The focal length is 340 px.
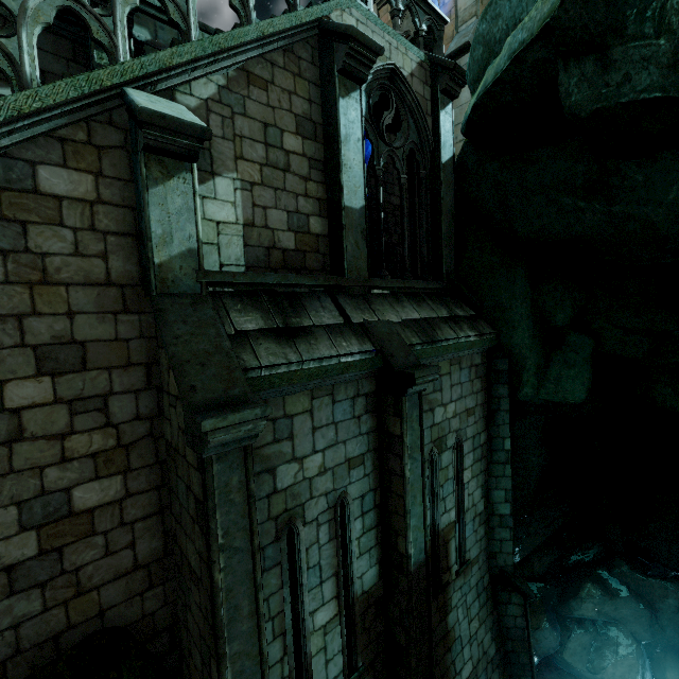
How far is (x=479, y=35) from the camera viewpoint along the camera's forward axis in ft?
20.2

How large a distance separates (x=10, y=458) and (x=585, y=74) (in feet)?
26.5

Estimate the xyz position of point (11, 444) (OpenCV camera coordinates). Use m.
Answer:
(-3.49, 1.11, 3.60)

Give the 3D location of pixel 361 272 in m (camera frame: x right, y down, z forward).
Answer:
(0.41, -1.26, 6.34)

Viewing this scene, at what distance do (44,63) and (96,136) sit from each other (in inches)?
130

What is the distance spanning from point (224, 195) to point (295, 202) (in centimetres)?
128

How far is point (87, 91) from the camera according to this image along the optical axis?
12.5 ft

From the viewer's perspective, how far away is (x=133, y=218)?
14.1ft

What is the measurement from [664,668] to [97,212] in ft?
70.7

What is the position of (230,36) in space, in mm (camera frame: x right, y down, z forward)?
(-1559, -4342, 4867)

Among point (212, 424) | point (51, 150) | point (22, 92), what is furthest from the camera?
point (51, 150)

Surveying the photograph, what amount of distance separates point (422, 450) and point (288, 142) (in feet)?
18.6

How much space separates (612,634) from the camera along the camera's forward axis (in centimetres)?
1310

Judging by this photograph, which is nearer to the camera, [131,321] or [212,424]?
[212,424]

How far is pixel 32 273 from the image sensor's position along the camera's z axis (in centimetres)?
369

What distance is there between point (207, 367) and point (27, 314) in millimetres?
2005

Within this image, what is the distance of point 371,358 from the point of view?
5422 mm

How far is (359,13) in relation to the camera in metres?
6.49

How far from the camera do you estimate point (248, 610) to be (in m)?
3.73

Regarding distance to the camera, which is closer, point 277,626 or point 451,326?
point 277,626

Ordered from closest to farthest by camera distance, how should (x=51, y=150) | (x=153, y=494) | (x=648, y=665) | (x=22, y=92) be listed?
(x=22, y=92) < (x=51, y=150) < (x=153, y=494) < (x=648, y=665)

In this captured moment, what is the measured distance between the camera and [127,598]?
170 inches
